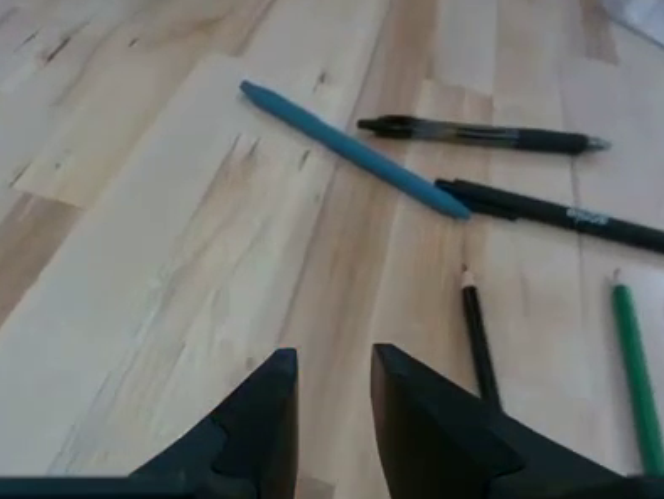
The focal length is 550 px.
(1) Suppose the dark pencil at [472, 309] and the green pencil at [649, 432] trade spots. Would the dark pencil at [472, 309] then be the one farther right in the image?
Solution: yes
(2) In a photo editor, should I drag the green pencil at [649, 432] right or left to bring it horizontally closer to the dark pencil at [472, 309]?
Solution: left
